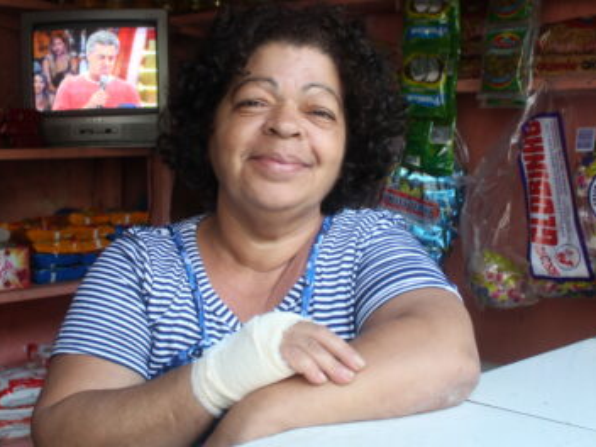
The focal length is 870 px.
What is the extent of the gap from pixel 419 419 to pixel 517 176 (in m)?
1.45

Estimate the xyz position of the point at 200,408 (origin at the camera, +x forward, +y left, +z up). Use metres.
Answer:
(0.95, 0.11, -0.20)

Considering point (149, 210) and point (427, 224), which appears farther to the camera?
point (149, 210)

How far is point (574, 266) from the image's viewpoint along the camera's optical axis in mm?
2116

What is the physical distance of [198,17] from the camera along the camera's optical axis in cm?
284

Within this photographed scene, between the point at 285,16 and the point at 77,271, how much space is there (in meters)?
1.59

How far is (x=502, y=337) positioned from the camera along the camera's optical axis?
2524mm

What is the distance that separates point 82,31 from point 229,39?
1391 millimetres

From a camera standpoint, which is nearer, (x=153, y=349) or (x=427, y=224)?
(x=153, y=349)

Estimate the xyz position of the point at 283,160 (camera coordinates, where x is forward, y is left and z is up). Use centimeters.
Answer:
(123, 2, 9)

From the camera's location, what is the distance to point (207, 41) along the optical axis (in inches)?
55.4

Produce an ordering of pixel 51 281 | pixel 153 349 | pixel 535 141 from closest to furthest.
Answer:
pixel 153 349, pixel 535 141, pixel 51 281

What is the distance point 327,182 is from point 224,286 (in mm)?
220

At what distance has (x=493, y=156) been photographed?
2.32 meters

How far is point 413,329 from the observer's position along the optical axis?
1.02m

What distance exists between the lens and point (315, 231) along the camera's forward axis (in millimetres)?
1368

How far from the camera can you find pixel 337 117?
51.9 inches

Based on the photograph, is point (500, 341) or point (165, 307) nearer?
point (165, 307)

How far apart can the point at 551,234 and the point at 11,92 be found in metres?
1.81

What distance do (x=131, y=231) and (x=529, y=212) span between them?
3.98 feet

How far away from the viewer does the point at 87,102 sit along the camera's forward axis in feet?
8.57

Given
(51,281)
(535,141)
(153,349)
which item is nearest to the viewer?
(153,349)

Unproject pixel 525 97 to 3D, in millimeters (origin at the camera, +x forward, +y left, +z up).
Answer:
(2198, -573, 317)
